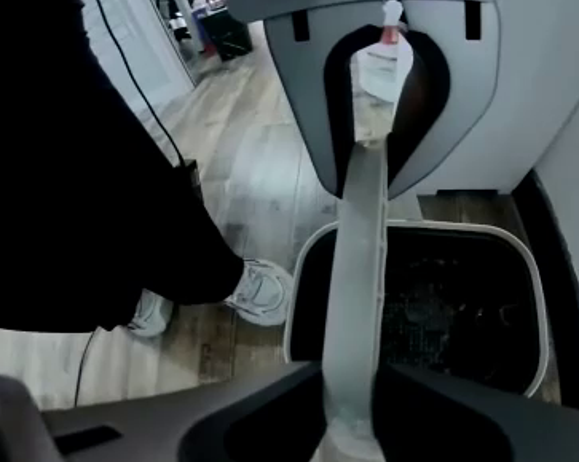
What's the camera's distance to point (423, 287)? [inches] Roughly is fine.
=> 11 inches
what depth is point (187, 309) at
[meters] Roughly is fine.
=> 0.55 meters
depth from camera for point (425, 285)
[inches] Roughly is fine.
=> 11 inches
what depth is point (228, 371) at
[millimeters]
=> 457 millimeters
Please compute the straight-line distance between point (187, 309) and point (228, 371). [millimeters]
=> 179 millimeters
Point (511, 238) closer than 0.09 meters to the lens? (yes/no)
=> no
